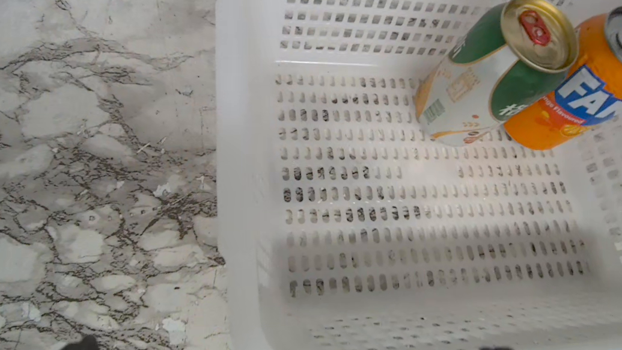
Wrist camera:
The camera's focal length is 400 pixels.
**Question:** Would a ruler show the gold-topped green can as wider than 4 inches?
**Answer:** nope

